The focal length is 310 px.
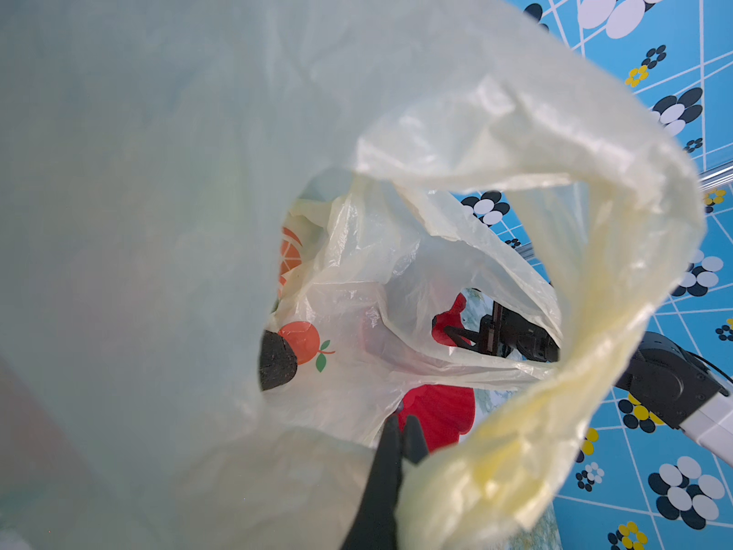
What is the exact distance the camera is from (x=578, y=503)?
67.2 centimetres

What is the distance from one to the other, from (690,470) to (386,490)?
2.851ft

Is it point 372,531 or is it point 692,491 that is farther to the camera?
point 692,491

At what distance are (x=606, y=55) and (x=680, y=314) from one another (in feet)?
1.833

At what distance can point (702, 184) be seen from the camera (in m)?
0.655

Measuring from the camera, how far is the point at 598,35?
0.455m

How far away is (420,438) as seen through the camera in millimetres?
71

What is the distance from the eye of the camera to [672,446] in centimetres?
58.8

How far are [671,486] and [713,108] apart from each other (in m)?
0.718

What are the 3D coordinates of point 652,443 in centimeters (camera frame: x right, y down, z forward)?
(60.8, 33.6, 61.0)

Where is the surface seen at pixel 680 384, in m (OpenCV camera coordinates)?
(0.284, 0.093, 0.255)

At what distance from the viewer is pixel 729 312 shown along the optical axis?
0.577 metres

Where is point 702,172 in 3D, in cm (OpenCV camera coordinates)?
(82.2, -23.2, 65.2)

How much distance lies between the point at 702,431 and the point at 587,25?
55.4 centimetres

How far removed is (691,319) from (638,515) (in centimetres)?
40.4

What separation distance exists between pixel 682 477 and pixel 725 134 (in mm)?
680

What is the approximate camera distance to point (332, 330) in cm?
31.1

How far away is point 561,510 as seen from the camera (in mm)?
689

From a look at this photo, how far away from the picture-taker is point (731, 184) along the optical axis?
0.629 meters

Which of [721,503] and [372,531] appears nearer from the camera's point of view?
[372,531]
